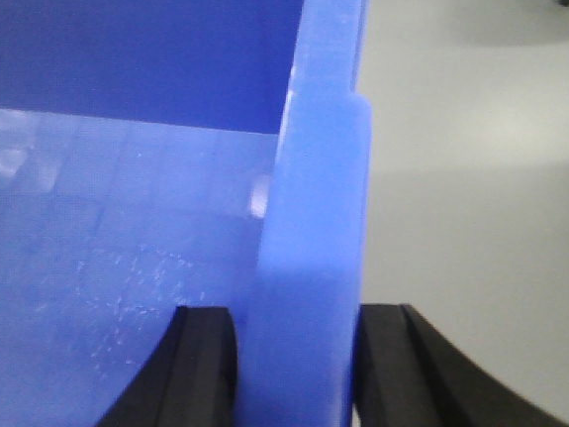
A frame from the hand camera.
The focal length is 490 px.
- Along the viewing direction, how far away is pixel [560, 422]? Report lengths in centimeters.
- 7.1 cm.
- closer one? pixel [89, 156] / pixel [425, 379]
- Pixel [425, 379].
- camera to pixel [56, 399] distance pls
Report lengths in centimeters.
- 25.4 cm.
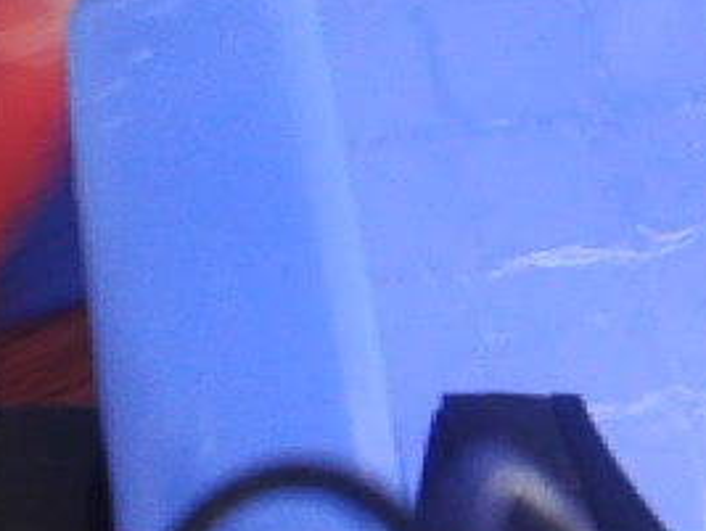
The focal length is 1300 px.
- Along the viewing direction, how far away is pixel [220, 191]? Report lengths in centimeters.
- 9.9 cm.
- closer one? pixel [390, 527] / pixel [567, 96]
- Pixel [390, 527].
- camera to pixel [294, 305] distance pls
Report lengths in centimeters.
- 9.7 cm.
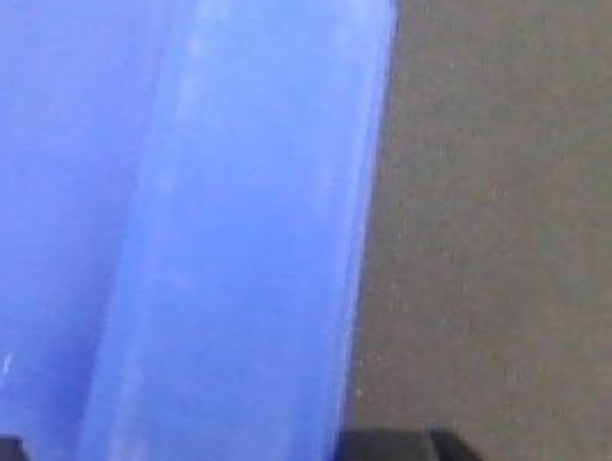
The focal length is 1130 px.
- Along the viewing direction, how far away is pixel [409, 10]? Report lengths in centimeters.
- 51.0 cm.
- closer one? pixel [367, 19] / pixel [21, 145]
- Pixel [367, 19].
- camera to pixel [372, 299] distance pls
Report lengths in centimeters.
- 44.3 cm.
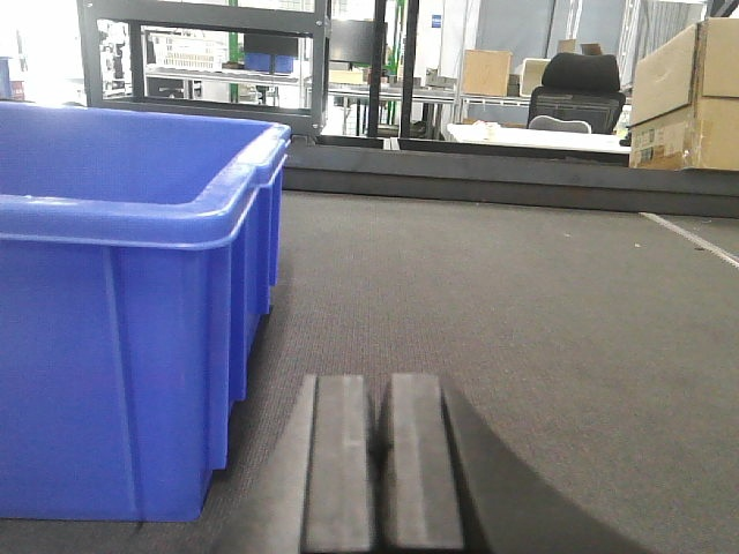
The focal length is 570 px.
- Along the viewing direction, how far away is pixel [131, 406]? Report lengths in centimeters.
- 26.7 cm.
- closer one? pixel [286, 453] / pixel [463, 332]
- Pixel [286, 453].
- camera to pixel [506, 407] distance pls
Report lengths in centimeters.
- 41.8 cm.
